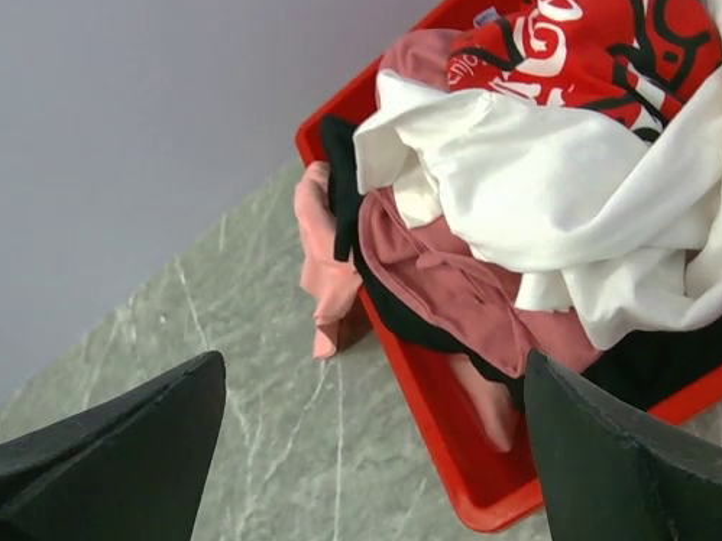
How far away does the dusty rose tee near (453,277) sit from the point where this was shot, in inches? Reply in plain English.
Measured from the camera, the dusty rose tee near (453,277) is 13.6 inches away.

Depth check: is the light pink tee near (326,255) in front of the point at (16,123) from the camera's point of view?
Yes

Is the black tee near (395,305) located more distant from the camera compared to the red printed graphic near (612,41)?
Yes

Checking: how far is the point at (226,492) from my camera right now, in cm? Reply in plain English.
From the viewpoint of this photo, the point at (226,492) is 54.2 centimetres away.

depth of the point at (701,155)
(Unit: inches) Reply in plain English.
The camera is separated from the point at (701,155) by 10.9 inches.

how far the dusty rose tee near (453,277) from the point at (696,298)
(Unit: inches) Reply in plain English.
The distance from the dusty rose tee near (453,277) to the point at (696,298) is 5.2 inches.

